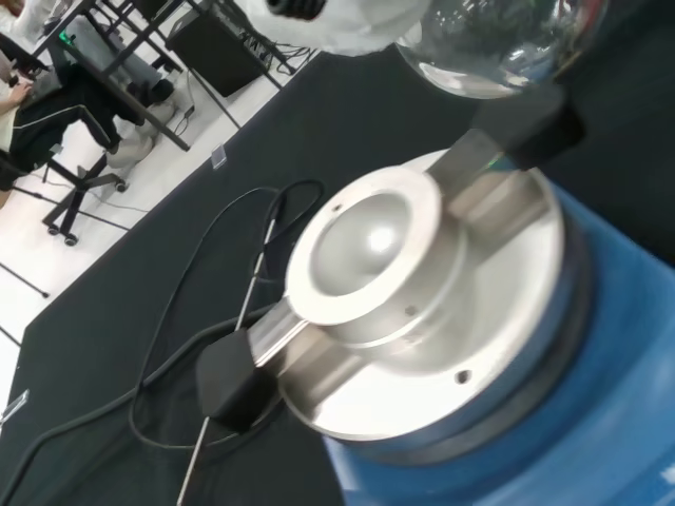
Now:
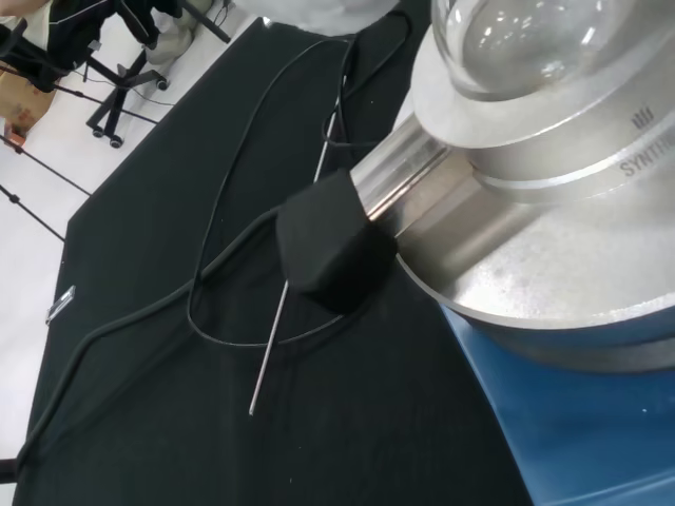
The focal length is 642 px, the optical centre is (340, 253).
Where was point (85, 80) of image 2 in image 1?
[45, 182]
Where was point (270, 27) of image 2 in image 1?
[218, 171]
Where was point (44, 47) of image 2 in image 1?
[7, 149]
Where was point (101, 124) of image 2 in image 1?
[57, 223]
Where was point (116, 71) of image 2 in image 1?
[76, 172]
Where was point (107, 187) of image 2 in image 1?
[64, 299]
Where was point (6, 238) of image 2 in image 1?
out of view
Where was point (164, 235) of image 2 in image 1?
[113, 347]
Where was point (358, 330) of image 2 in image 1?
[268, 433]
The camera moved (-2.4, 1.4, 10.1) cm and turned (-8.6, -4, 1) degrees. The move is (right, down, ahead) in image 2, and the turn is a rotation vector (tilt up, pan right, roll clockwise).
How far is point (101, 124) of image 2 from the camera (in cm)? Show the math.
Same point in image 1: (57, 223)
Lens distortion: small
With the camera's turn undone = (57, 223) rotated by (8.6, 4, -1) degrees = (103, 132)
Parallax in y = 132 - 124 = 8 px, too small to triangulate
Depth ≈ 330.2 cm
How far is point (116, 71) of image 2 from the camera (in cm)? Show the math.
Same point in image 1: (76, 172)
Lens distortion: small
With the camera's turn undone = (76, 172) rotated by (8.6, 4, -1) degrees = (118, 79)
Parallax in y = 79 - 71 = 8 px, too small to triangulate
Depth ≈ 331.6 cm
